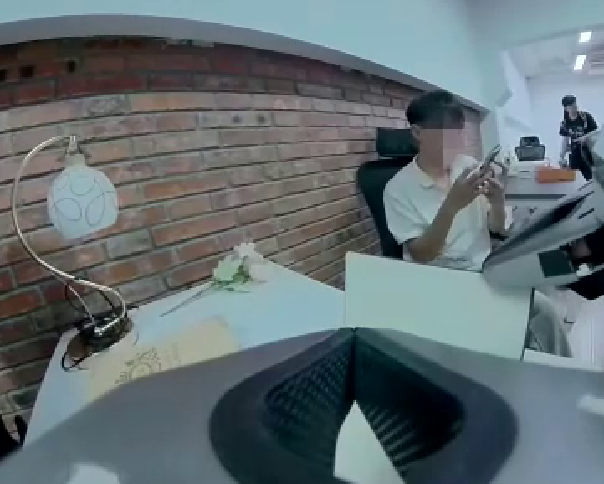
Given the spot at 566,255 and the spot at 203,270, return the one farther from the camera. The spot at 203,270, by depth.
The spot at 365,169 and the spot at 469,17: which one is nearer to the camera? The spot at 365,169 is closest.
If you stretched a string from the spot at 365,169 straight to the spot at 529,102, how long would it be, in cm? Roughly 563 cm.
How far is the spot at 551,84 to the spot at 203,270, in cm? Around 657 cm, point to point.
